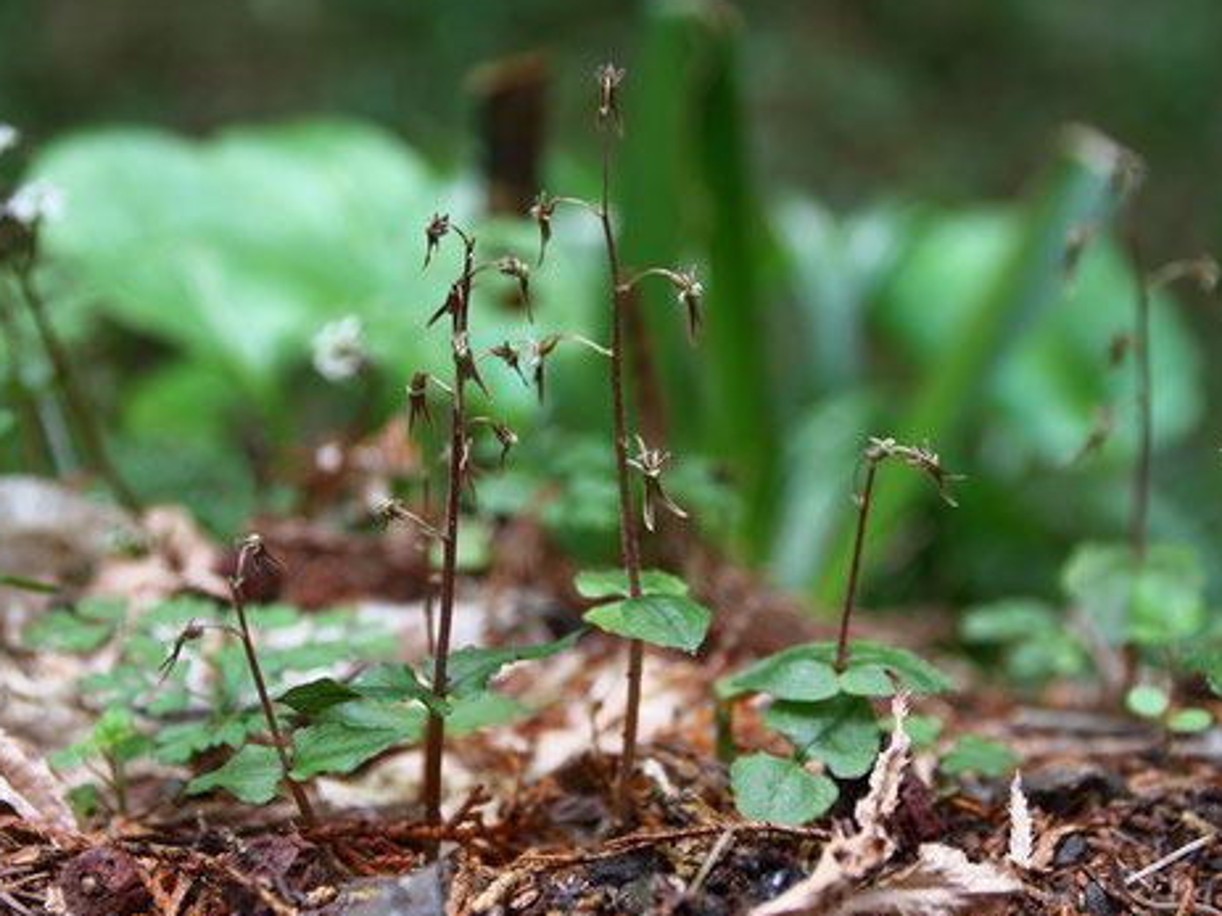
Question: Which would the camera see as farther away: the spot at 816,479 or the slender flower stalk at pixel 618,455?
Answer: spot at 816,479

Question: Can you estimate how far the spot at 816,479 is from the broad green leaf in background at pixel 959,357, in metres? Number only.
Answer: 0.095

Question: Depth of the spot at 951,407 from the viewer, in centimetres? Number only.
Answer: 48.9

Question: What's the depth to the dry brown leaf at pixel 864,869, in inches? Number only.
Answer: 8.9

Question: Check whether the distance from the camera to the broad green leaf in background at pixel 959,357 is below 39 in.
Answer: Yes.

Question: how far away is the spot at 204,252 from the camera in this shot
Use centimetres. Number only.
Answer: 49.6

